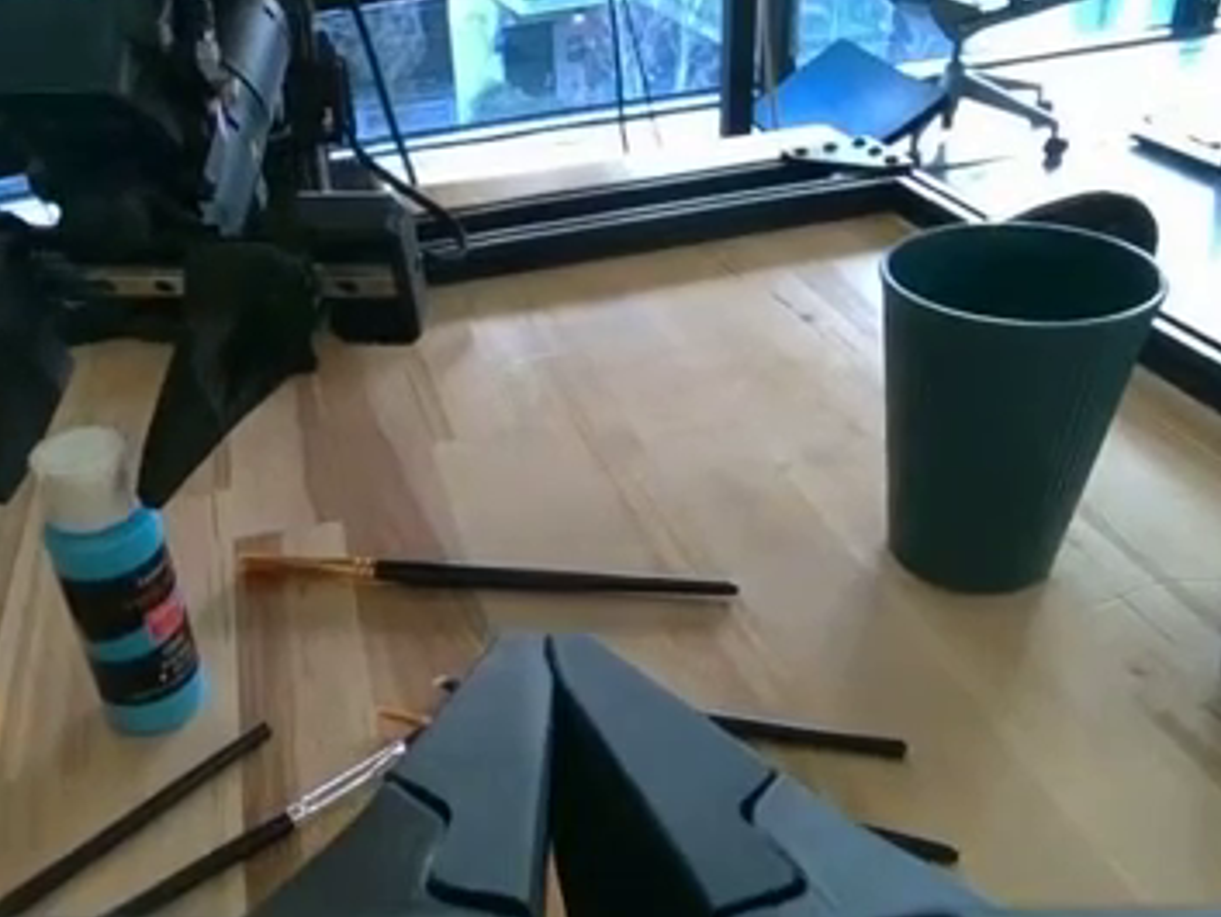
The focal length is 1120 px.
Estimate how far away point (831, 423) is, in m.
0.479
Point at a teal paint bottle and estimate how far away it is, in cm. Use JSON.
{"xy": [105, 548], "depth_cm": 32.4}
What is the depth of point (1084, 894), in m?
0.281
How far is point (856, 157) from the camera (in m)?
0.704
